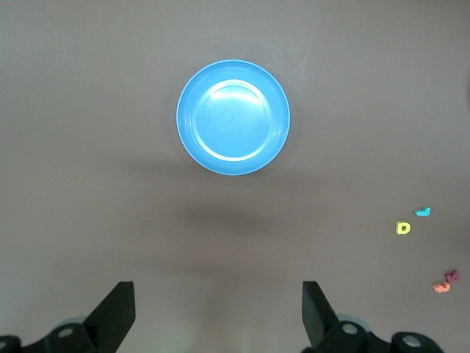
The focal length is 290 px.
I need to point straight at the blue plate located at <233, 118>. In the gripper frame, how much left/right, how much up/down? right 0.4cm; up 14.1cm
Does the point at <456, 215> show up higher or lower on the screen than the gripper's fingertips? higher
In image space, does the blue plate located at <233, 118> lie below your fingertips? no
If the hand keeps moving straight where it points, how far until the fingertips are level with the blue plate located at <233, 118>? 36.3cm
